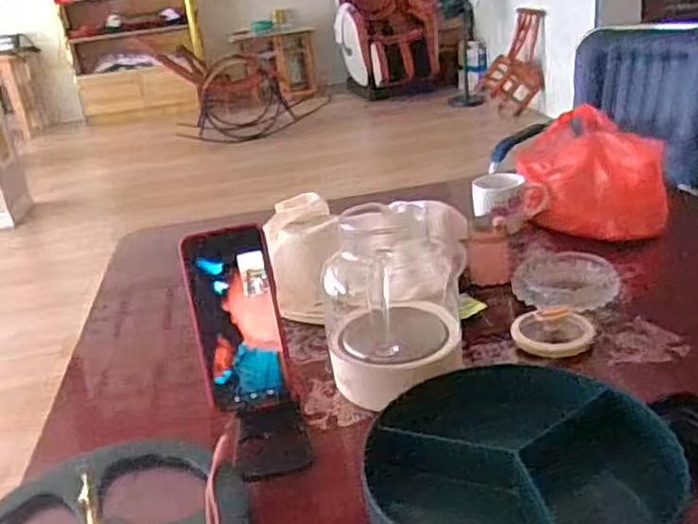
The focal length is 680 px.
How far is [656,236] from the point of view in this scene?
97.0cm

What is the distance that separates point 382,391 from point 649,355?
288 mm

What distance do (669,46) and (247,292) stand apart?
5.412ft

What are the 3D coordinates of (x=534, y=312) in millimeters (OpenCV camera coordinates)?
(214, 58, 780)

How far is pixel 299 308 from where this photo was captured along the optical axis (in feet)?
3.007

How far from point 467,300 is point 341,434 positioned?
26.6 centimetres

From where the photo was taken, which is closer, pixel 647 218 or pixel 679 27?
pixel 647 218

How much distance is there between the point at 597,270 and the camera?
0.862m

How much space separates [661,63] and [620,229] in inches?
43.30

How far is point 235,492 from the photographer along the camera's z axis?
0.578m

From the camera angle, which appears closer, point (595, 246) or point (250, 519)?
point (250, 519)

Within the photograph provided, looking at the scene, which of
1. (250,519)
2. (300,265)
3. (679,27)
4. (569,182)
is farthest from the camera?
(679,27)

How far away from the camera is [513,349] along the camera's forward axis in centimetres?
75.5

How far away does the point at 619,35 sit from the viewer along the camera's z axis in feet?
6.252

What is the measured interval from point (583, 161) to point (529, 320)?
364mm

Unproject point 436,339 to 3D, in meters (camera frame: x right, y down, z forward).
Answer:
(0.091, 0.080, 0.705)

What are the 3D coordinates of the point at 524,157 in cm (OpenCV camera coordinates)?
(30.0, -17.9, 116.1)

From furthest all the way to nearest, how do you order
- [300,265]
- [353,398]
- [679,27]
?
[679,27]
[300,265]
[353,398]

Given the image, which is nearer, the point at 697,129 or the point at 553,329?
the point at 553,329

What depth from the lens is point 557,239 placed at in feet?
3.441

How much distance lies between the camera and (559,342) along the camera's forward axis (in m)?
0.757

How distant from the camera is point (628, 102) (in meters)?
1.923

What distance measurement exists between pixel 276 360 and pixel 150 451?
155 millimetres
